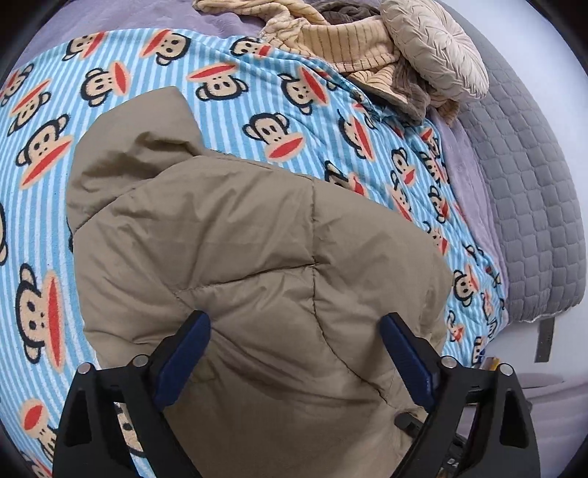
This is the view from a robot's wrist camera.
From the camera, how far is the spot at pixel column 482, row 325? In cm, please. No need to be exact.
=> 33 centimeters
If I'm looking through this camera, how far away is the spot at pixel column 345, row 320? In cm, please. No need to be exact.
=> 11 centimeters
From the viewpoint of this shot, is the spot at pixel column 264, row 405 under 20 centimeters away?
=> yep
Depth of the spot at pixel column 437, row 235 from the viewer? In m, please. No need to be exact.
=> 0.34 meters
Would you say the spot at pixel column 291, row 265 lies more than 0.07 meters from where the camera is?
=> yep
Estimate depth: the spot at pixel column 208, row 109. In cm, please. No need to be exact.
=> 21 centimeters
